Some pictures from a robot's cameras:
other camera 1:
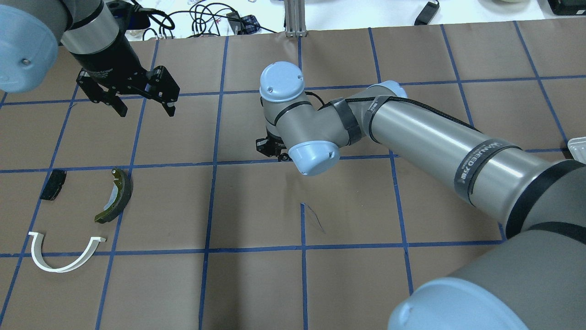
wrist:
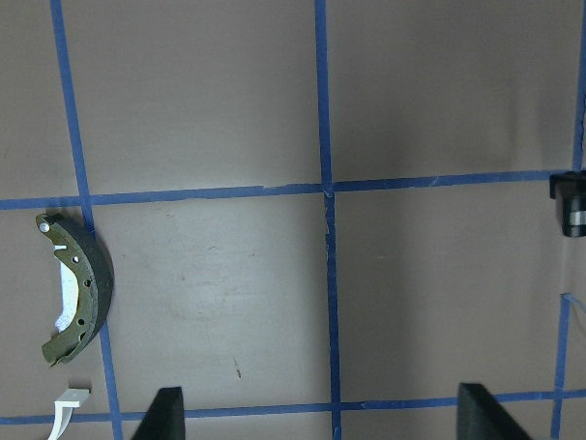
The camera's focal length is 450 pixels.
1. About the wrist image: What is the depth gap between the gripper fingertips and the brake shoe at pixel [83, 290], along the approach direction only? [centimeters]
27.9
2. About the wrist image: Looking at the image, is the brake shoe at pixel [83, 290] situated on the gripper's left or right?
left
